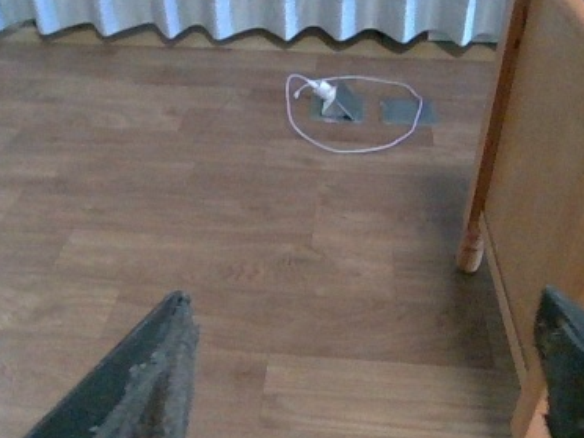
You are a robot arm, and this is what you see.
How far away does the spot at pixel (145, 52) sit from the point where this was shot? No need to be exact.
1.8 m.

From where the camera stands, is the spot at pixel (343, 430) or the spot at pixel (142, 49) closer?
The spot at pixel (343, 430).

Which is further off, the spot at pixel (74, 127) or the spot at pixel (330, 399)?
The spot at pixel (74, 127).

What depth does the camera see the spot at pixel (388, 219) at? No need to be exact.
1.1 m.

